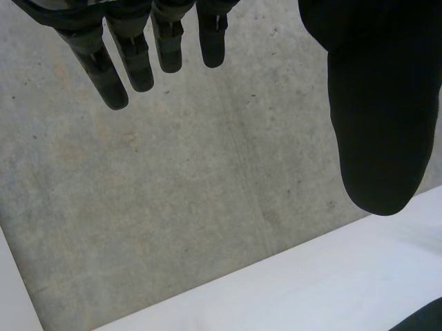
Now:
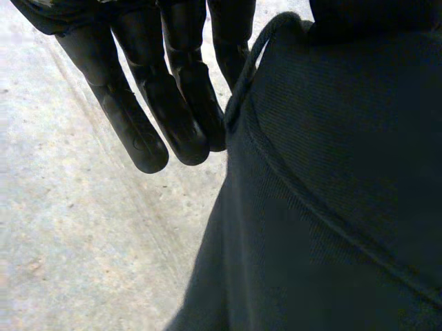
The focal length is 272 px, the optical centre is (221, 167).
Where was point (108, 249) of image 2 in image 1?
[191, 140]
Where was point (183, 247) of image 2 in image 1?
[258, 158]
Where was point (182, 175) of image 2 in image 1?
[272, 88]
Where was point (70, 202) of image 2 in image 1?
[166, 88]
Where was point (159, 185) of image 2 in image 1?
[248, 93]
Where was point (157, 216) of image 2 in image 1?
[241, 123]
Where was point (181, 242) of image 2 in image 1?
[257, 152]
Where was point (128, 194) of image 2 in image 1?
[218, 93]
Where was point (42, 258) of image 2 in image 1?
[137, 133]
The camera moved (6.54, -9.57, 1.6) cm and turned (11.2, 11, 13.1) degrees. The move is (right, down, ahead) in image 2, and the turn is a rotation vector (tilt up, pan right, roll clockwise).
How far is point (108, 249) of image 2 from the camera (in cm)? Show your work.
In image 1: (191, 140)
Lens distortion: small
Corrected for the turn = (191, 140) rotated by (-11.2, -11, -13.1) degrees = (137, 207)
Disparity in y = 207 − 249 = -42 px
Pixels from centre = 207 − 167 = 40 px
Depth = (focal length × move down − pixels from centre × move ahead) / disparity = (272 × (-9.57) − 40 × 1.6) / (-42) = (-2603.04 − 64) / (-42) = -2667.04 / (-42) = 63.5 cm
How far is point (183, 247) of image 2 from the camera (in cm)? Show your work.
In image 1: (258, 158)
Lens distortion: small
Corrected for the turn = (258, 158) rotated by (-11.2, -11, -13.1) degrees = (209, 209)
Disparity in y = 209 − 247 = -38 px
Pixels from centre = 209 − 167 = 42 px
Depth = (focal length × move down − pixels from centre × move ahead) / disparity = (272 × (-9.57) − 42 × 1.6) / (-38) = (-2603.04 − 67.2) / (-38) = -2670.24 / (-38) = 70.3 cm
